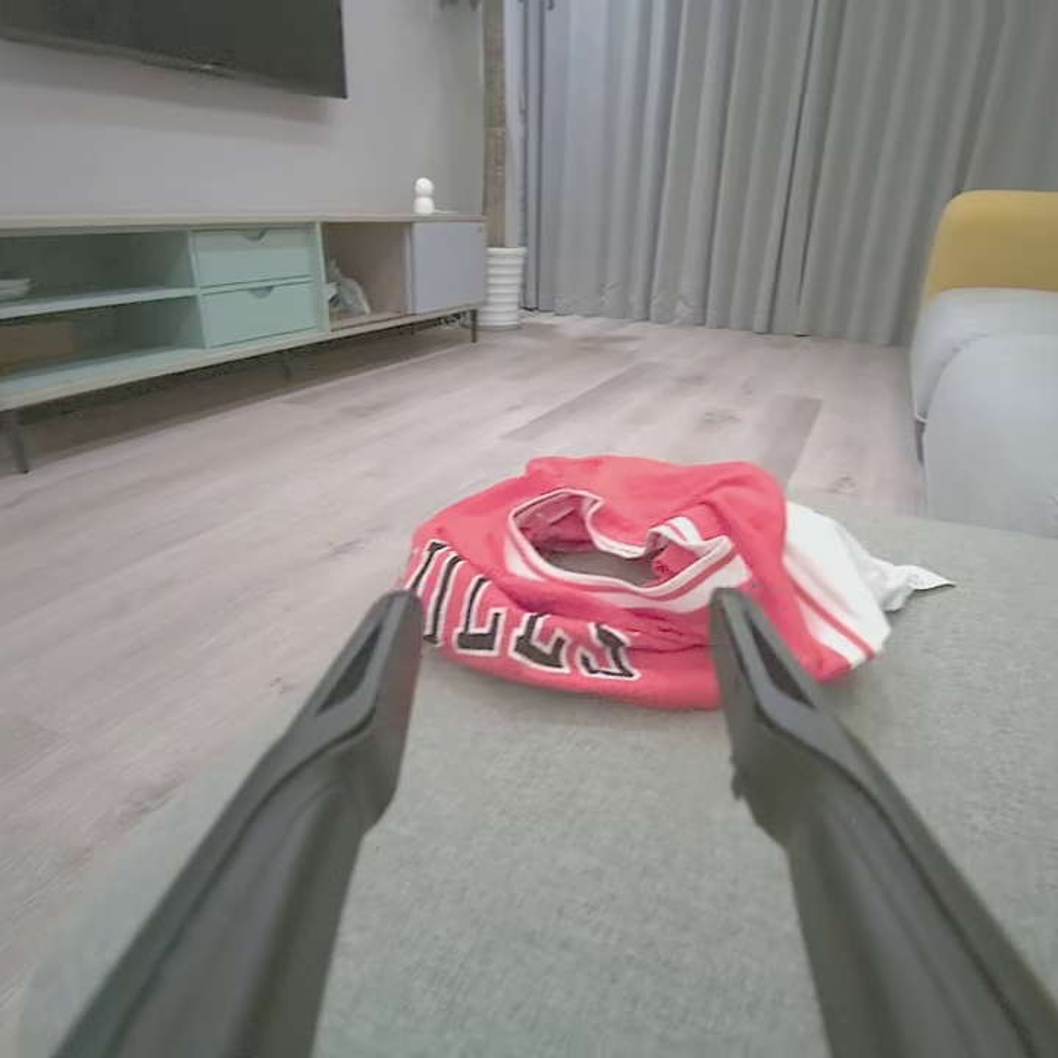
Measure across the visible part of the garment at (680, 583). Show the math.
True span ≈ 23.9 cm
Endpoints: (405, 570), (907, 595)
Span in the image = sqrt((907 - 405)^2 + (595 - 570)^2) = 503 px
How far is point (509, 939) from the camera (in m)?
0.208
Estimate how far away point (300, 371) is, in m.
2.457
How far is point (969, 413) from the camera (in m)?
1.078
